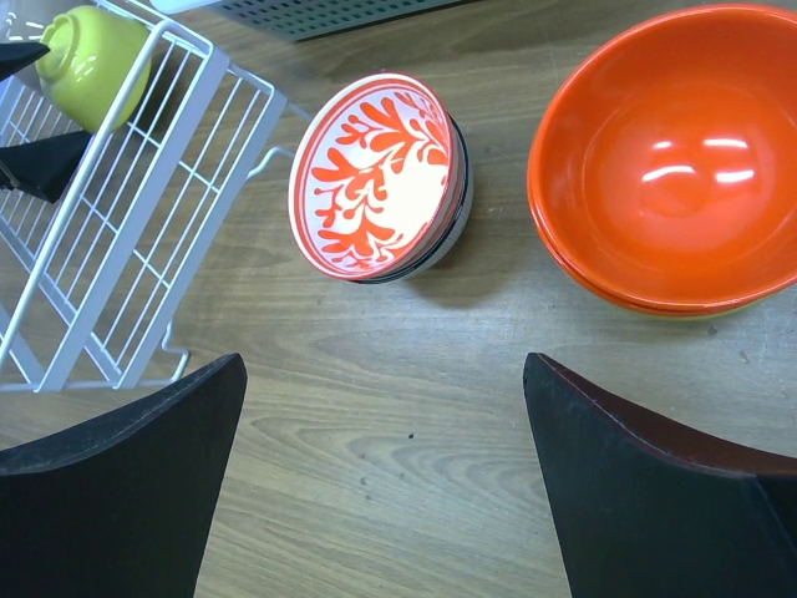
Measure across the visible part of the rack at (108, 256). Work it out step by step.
Actual size ≈ 25.4 cm
Opposite edges: (38, 390), (212, 43)
Apparent size = √((212 - 38)² + (390 - 43)²) = 388 px
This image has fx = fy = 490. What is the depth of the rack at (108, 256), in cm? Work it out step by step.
Distance = focal length · actual size / apparent size = 490 · 25.4 / 388 = 32.1 cm
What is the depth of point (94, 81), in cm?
40.3
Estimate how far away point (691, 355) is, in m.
0.246
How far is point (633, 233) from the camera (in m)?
0.207
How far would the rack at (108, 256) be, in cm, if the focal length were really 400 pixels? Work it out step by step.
Distance = focal length · actual size / apparent size = 400 · 25.4 / 388 = 26.2 cm
